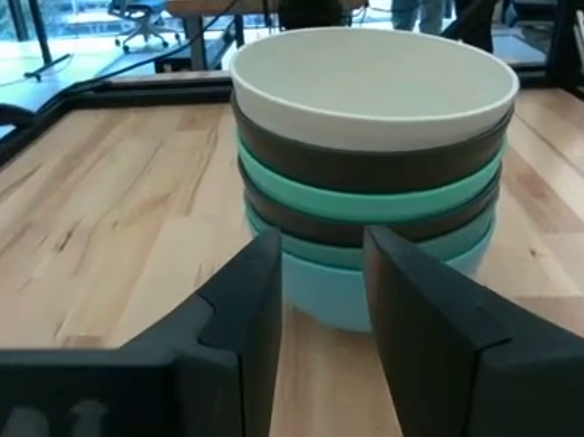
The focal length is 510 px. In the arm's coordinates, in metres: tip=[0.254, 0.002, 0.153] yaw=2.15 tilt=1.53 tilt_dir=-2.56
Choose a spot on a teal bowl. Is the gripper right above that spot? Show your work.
Teal bowl: pixel (358, 209)
Where the gripper would land: below the picture
Error right in the picture ≈ 0.027 m
Error up in the picture ≈ 0.110 m
Picture right, in the arm's axes = (cos(yaw), sin(yaw)) = (cos(2.15), sin(2.15)) = (-0.547, 0.837)
Picture up, in the arm's axes = (-sin(yaw), cos(yaw)) = (-0.837, -0.547)
Move = error right × picture right + error up × picture up = 0.027 × (-0.547, 0.837) + 0.110 × (-0.837, -0.547) = (-0.107, -0.038) m
Target = tip + move = (0.254, 0.002) + (-0.107, -0.038) = (0.147, -0.036) m
Distance to move = √((-0.107)² + (-0.038)²) = 0.114 m
Lined up (within 0.02 m)? 0.114 ≥ 0.02, so no
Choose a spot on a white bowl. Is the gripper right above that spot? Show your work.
White bowl: pixel (358, 89)
Where the gripper would land: below the picture
Error right in the picture ≈ 0.044 m
Error up in the picture ≈ 0.224 m
Picture right, in the arm's axes = (cos(yaw), sin(yaw)) = (cos(2.15), sin(2.15)) = (-0.547, 0.837)
Picture up, in the arm's axes = (-sin(yaw), cos(yaw)) = (-0.837, -0.547)
Move = error right × picture right + error up × picture up = 0.044 × (-0.547, 0.837) + 0.224 × (-0.837, -0.547) = (-0.212, -0.086) m
Target = tip + move = (0.254, 0.002) + (-0.212, -0.086) = (0.042, -0.084) m
Distance to move = √((-0.212)² + (-0.086)²) = 0.229 m
Lined up (within 0.02 m)? 0.229 ≥ 0.02, so no
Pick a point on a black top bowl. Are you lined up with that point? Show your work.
Black top bowl: pixel (332, 170)
Where the gripper would land: below the picture
Error right in the picture ≈ 0.015 m
Error up in the picture ≈ 0.112 m
Picture right, in the arm's axes = (cos(yaw), sin(yaw)) = (cos(2.15), sin(2.15)) = (-0.547, 0.837)
Picture up, in the arm's axes = (-sin(yaw), cos(yaw)) = (-0.837, -0.547)
Move = error right × picture right + error up × picture up = 0.015 × (-0.547, 0.837) + 0.112 × (-0.837, -0.547) = (-0.102, -0.049) m
Target = tip + move = (0.254, 0.002) + (-0.102, -0.049) = (0.152, -0.047) m
Distance to move = √((-0.102)² + (-0.049)²) = 0.113 m
Lined up (within 0.02 m)? 0.113 ≥ 0.02, so no
